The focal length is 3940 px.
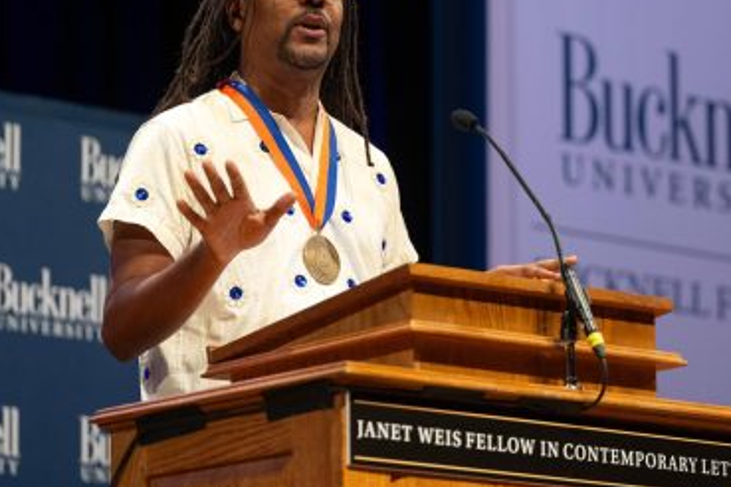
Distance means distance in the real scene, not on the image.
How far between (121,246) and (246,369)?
1.57 ft

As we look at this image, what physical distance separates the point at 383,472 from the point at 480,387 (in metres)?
0.20

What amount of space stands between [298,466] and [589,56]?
520cm

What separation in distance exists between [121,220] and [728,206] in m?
4.83

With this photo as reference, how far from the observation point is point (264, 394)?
3.86 metres

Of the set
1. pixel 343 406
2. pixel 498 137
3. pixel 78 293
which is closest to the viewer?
pixel 343 406

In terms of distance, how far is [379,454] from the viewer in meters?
3.73

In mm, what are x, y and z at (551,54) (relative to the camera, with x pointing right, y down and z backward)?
(413, -420, -8731)

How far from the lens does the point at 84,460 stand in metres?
6.92

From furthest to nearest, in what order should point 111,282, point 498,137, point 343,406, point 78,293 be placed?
1. point 498,137
2. point 78,293
3. point 111,282
4. point 343,406

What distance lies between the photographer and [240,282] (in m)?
4.63

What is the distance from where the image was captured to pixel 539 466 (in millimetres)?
3945

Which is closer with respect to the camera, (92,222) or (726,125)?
(92,222)

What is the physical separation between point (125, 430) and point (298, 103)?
82cm

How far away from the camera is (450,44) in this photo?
28.0 ft

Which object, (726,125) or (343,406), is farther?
(726,125)

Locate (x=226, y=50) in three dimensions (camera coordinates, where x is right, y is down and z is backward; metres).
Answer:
(-0.18, -0.25, -5.18)

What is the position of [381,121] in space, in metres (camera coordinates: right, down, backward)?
(0.03, -0.27, -8.66)

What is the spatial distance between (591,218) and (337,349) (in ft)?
15.5

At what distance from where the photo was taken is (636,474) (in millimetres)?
4096

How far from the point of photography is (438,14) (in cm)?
853

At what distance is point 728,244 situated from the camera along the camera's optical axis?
9.17 meters

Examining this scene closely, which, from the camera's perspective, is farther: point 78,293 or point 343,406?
point 78,293
